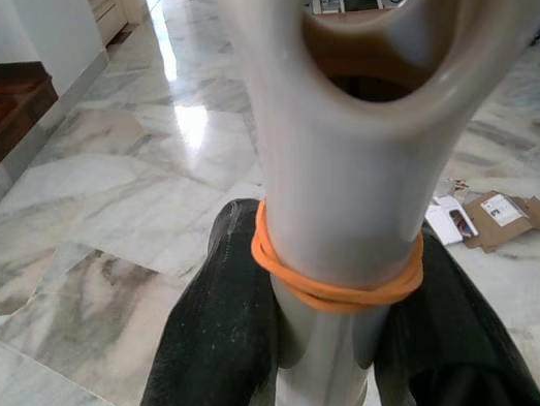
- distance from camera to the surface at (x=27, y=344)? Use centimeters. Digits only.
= 100.0
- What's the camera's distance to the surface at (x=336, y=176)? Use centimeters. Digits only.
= 5.9
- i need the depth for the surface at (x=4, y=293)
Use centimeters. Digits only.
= 112.0
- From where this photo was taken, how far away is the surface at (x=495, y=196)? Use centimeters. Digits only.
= 112.3
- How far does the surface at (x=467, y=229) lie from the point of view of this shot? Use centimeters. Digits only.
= 106.9
